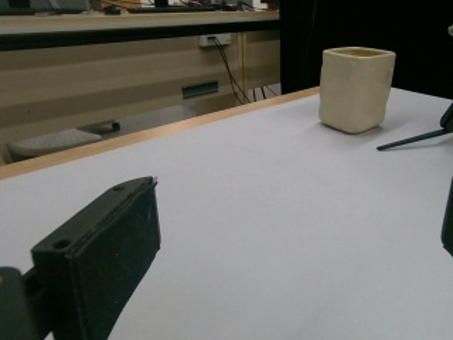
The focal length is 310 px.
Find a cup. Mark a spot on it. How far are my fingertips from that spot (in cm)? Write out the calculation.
Where the fingertips would meet: at (292, 190), depth ≈ 11.4 cm
Cup: at (356, 88), depth ≈ 40.6 cm
Forward = object depth - fingertip depth = 40.6 - 11.4 = 29.2 cm
Right of the fingertips ≈ 10.8 cm
Down from the fingertips ≈ -11.5 cm
Distance = √(forward² + right² + down²) = √(29.2² + 10.8² + (-11.5)²) = 33.2 cm
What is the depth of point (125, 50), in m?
1.298
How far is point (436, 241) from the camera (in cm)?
24.7
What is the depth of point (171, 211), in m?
0.286
